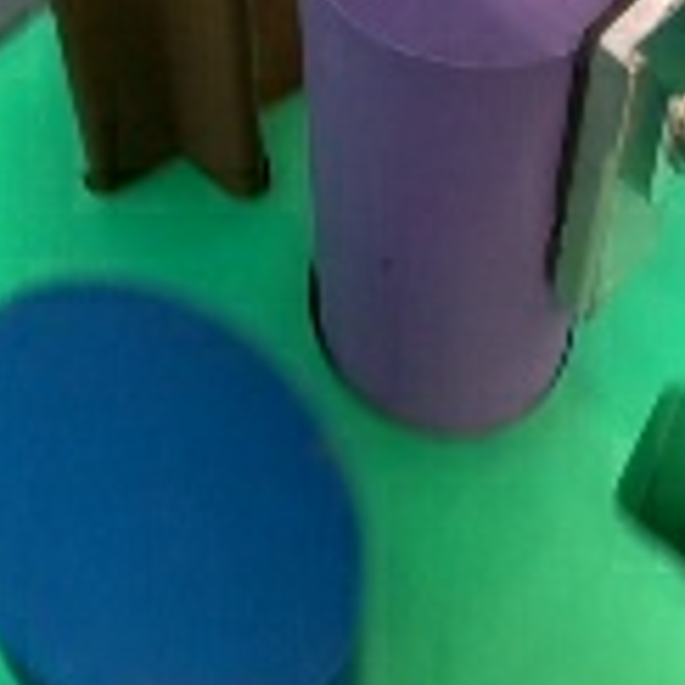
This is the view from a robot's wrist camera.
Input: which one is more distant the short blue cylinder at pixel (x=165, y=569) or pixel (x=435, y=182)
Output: pixel (x=435, y=182)
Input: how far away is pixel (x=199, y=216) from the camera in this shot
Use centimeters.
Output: 18.3 centimeters
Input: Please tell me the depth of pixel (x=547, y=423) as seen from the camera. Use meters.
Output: 0.159 meters
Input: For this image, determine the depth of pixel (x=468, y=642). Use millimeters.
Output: 140 millimeters
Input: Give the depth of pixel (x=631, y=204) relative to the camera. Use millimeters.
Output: 116 millimeters
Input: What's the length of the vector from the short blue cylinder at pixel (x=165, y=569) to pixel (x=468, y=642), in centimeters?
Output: 6.3 centimeters
